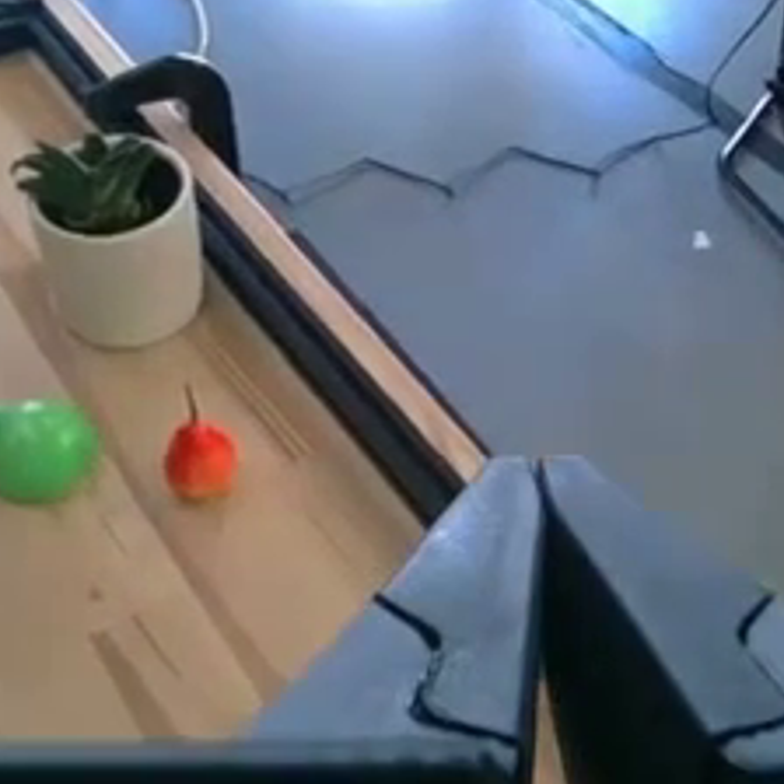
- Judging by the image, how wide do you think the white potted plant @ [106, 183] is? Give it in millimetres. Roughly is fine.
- 71 mm
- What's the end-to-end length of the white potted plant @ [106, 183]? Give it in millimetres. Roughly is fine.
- 102 mm
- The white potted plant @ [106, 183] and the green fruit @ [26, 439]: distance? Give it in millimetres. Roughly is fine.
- 120 mm
